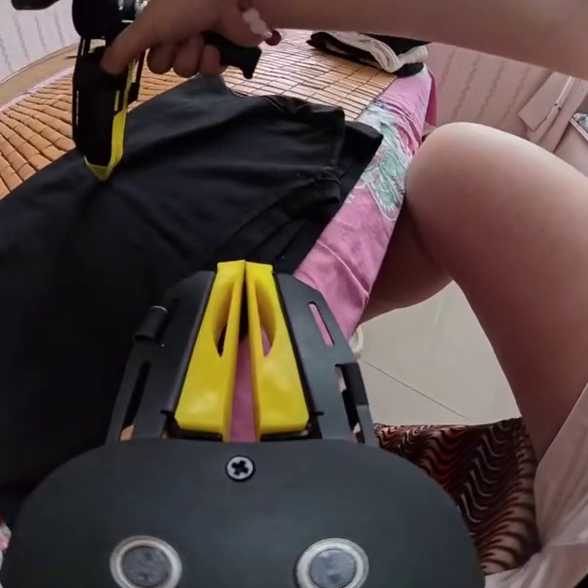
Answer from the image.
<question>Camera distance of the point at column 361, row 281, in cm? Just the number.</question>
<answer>23</answer>
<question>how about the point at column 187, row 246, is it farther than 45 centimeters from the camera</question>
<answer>No.</answer>
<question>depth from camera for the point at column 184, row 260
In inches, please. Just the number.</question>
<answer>7</answer>
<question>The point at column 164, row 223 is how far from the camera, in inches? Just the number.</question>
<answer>7</answer>
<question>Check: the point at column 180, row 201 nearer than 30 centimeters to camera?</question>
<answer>Yes.</answer>
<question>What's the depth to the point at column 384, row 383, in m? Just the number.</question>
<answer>0.74</answer>
